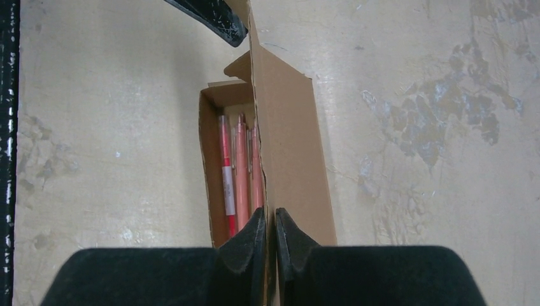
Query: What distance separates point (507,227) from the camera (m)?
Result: 0.309 meters.
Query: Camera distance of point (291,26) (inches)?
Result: 12.6 inches.
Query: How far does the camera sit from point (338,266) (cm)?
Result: 3.3 centimeters.
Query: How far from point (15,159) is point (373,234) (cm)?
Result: 37.3 centimeters.
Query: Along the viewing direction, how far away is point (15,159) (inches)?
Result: 10.7 inches.
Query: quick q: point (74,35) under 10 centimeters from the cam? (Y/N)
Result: N.
